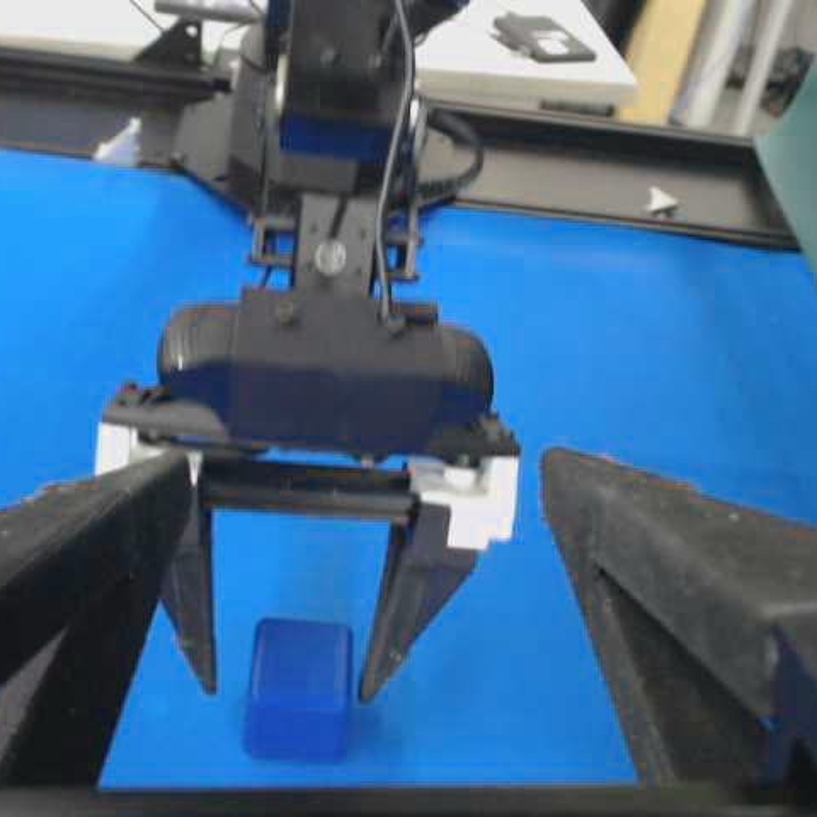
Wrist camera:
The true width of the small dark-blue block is 0.038m.
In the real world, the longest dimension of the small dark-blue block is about 0.055m.
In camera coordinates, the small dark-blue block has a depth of 0.411m.
